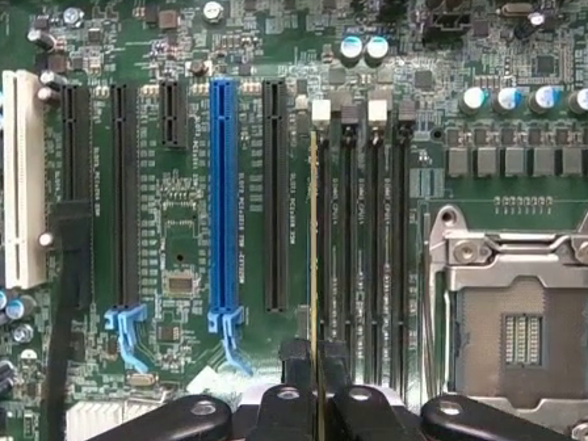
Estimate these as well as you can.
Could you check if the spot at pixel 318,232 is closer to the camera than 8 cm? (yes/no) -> no
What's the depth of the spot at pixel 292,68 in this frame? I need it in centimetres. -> It's 20.3 cm away.
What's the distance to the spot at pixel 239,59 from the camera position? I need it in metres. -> 0.204 m or so.
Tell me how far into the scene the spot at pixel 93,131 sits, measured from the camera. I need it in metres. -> Maybe 0.210 m.
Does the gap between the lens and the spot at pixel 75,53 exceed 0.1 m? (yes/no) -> yes
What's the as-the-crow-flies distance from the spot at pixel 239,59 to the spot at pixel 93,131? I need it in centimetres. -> Estimated: 6.7 cm.
